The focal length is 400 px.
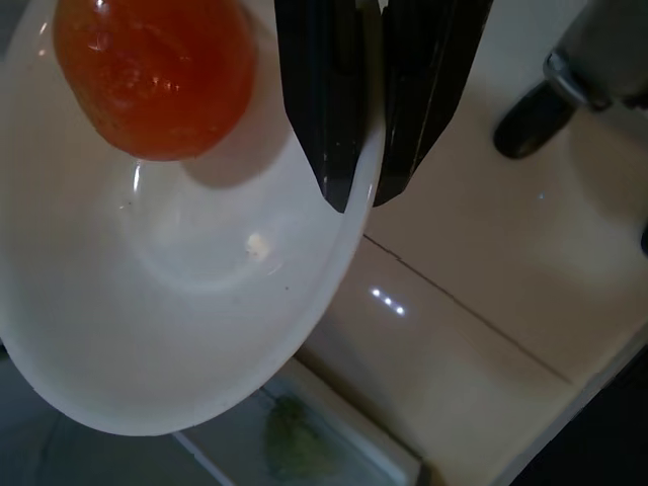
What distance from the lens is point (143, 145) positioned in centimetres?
11.5

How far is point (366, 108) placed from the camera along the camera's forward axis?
7.1 cm

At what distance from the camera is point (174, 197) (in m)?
0.156

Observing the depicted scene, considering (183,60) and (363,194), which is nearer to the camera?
(363,194)

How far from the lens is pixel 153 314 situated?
0.474 ft

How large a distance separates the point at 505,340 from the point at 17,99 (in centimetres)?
60.6

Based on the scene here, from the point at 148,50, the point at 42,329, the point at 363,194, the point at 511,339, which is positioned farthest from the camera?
the point at 511,339

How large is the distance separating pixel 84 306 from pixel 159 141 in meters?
0.069

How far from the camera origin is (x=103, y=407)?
109 millimetres

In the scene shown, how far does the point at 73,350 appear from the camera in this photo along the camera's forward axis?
5.06 inches

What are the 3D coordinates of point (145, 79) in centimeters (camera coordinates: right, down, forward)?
(-4.5, -4.3, 10.2)

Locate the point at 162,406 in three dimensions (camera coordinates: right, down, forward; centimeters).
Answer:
(-4.2, 4.1, 10.5)

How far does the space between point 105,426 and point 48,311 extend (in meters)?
0.057

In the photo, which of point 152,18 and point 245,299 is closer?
point 152,18

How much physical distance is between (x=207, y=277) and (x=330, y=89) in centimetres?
10.1

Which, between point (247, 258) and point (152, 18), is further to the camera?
point (247, 258)

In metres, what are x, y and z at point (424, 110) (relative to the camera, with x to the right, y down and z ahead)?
(0.018, -0.024, 0.070)

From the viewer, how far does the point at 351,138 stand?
7.2 centimetres

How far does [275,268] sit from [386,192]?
0.052 m

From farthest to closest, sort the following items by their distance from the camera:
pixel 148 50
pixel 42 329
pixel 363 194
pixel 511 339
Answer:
pixel 511 339
pixel 42 329
pixel 148 50
pixel 363 194

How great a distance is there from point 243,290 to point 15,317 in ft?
0.255

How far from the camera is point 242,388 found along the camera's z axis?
9.3cm

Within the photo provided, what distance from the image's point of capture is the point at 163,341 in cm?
13.3
